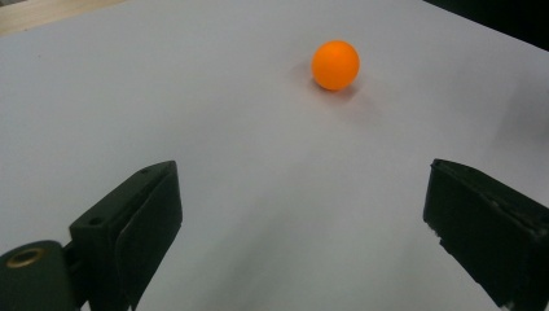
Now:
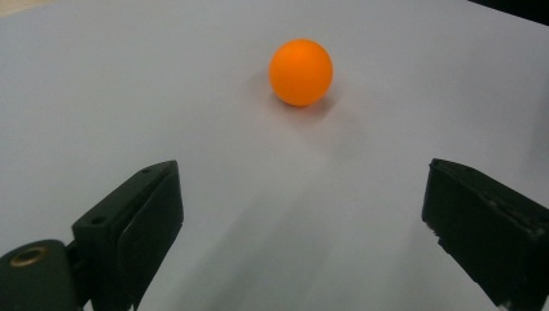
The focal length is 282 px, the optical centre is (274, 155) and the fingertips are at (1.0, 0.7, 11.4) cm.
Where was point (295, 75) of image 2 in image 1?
[332, 66]
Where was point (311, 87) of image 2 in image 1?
[342, 76]
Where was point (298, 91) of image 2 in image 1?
[333, 78]
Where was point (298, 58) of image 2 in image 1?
[334, 54]
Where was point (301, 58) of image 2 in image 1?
[336, 55]
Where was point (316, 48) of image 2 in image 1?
[348, 48]
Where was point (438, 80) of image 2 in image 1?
[437, 80]
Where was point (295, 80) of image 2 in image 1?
[332, 70]
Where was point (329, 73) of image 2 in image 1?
[357, 66]
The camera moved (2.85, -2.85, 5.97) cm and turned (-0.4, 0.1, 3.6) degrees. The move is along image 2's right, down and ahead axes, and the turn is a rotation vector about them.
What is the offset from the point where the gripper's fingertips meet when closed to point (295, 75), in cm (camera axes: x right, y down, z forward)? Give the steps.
In image 1: (332, 66)
Lens distortion: small
With the camera's turn undone = (332, 66) rotated by (0.4, -0.1, -3.6) degrees = (326, 60)
Shift in x = 326 - 295 = 31 px
Pixels from centre = 326 - 274 = 52 px
Depth = (focal length * move right - pixels from centre * move ahead) / shift = (282 * 2.85 - 52 * 5.97) / 31 = (803.7 - 310.44) / 31 = 493.26 / 31 = 15.9 cm
Right of the camera = (x - centre x) * depth / focal length = (295 - 274) * 15.9 / 282 = 1.2 cm
Down from the camera = (y - centre y) * depth / focal length = (75 - 155) * 15.9 / 282 = -4.5 cm
Offset = (right, down, depth) - fingertips = (1.2, -4.5, 15.9) - (1.0, 0.7, 11.4) = (0.2, -5.2, 4.5) cm
If I closed now, would that point be between the fingertips? no
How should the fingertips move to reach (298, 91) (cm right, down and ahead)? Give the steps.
In image 1: (333, 78)
Lens distortion: small
With the camera's turn undone = (333, 78) rotated by (0.4, -0.1, -3.6) degrees = (328, 72)
Shift in x = 328 - 298 = 30 px
Pixels from centre = 328 - 274 = 54 px
Depth = (focal length * move right - pixels from centre * move ahead) / shift = (282 * 2.85 - 54 * 5.97) / 30 = (803.7 - 322.38) / 30 = 481.32 / 30 = 16.0 cm
Right of the camera = (x - centre x) * depth / focal length = (298 - 274) * 16.0 / 282 = 1.4 cm
Down from the camera = (y - centre y) * depth / focal length = (91 - 155) * 16.0 / 282 = -3.6 cm
Offset = (right, down, depth) - fingertips = (1.4, -3.6, 16.0) - (1.0, 0.7, 11.4) = (0.4, -4.3, 4.6) cm
If I closed now, would that point be between the fingertips? no
